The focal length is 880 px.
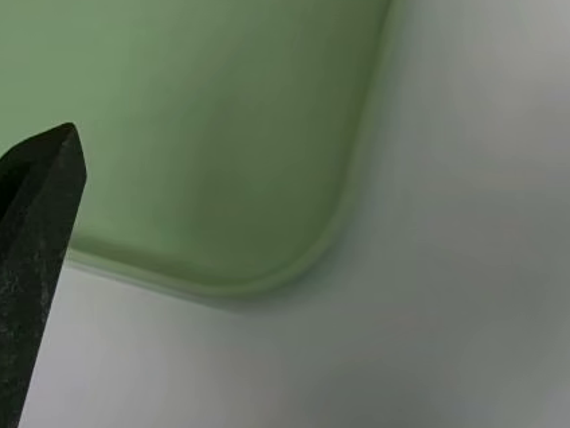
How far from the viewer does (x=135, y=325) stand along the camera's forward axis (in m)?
0.247

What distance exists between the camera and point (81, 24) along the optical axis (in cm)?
26.4

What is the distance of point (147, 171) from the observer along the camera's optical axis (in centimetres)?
25.1

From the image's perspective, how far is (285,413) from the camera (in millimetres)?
233

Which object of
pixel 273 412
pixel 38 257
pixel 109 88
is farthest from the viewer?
pixel 109 88

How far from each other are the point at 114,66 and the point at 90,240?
5.1cm

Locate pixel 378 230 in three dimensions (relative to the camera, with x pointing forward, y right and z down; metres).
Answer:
(0.234, 0.025, 0.004)

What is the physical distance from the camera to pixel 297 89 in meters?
0.243

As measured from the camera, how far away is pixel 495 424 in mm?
218

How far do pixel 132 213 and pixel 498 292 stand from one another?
0.341 ft

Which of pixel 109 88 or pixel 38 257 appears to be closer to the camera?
pixel 38 257

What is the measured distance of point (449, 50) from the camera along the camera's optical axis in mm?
236

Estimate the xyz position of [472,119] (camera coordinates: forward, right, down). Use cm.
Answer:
(23.1, 5.1, -2.6)

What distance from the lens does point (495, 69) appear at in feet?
0.760

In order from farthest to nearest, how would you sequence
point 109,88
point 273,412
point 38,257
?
point 109,88
point 273,412
point 38,257

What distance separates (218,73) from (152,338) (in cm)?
7.7

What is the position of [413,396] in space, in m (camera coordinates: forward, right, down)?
(0.225, 0.033, 0.047)

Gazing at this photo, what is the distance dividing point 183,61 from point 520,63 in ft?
0.313

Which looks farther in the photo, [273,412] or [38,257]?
[273,412]

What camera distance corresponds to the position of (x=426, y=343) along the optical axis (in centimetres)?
22.6

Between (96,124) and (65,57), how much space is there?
24 millimetres

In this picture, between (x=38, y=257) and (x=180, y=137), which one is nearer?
(x=38, y=257)

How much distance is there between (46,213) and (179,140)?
144 mm
